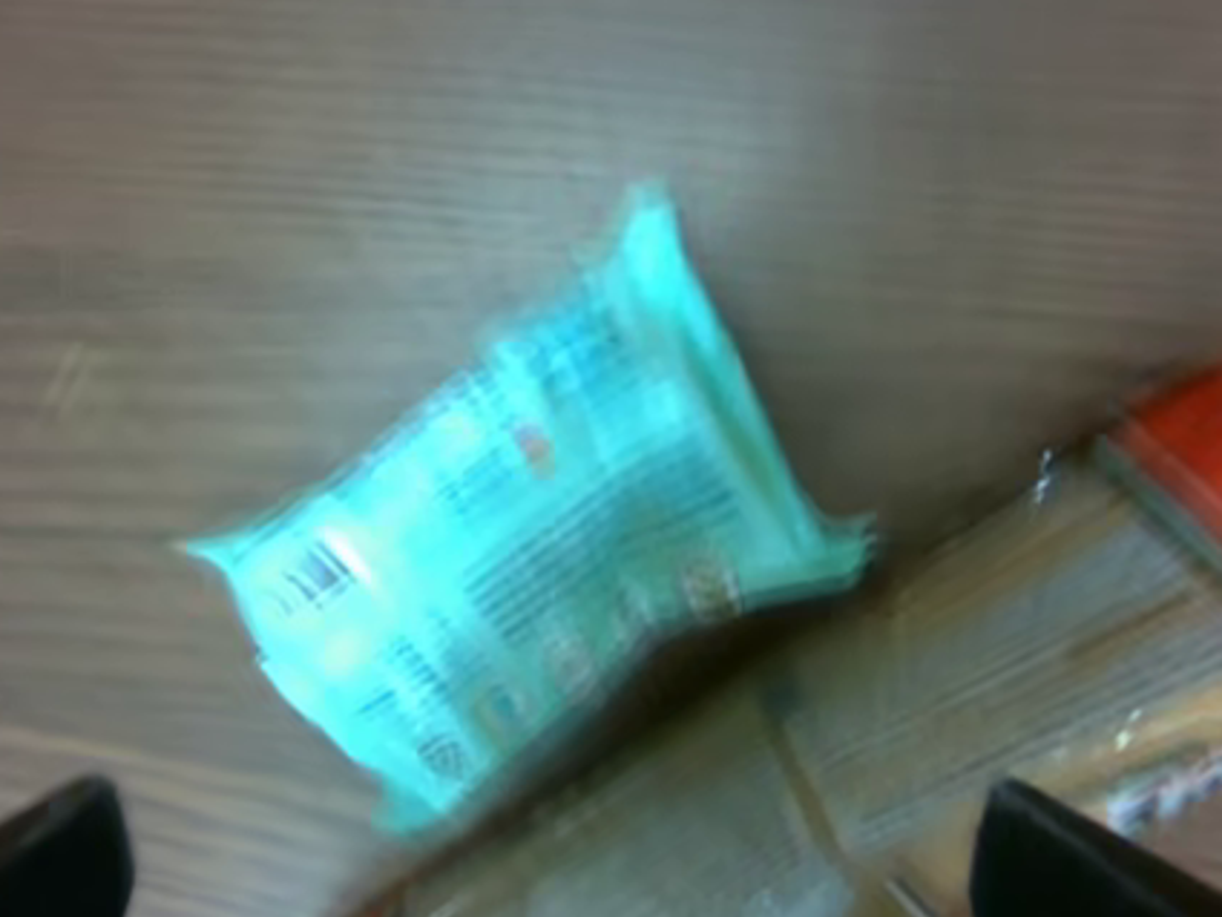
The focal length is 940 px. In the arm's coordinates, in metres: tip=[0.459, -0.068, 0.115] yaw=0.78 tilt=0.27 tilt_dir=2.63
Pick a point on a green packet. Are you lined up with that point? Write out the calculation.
Green packet: at (570, 515)
Going straight down, the gripper lands at: (584, 581)
Gap right in the picture ≈ -0.003 m
Gap up in the picture ≈ 0.014 m
Picture right, in the arm's axes = (cos(yaw), sin(yaw)) = (cos(0.78), sin(0.78)) = (0.711, 0.703)
Picture up, in the arm's axes = (-sin(yaw), cos(yaw)) = (-0.703, 0.711)
Move = gap right × picture right + gap up × picture up = -0.003 × (0.711, 0.703) + 0.014 × (-0.703, 0.711) = (-0.012, 0.008) m
Goal = tip + move = (0.459, -0.068) + (-0.012, 0.008) = (0.447, -0.060) m
Distance to move = √((-0.012)² + 0.008²) = 0.014 m
Lined up (within 0.02 m)? 0.014 < 0.02, so yes
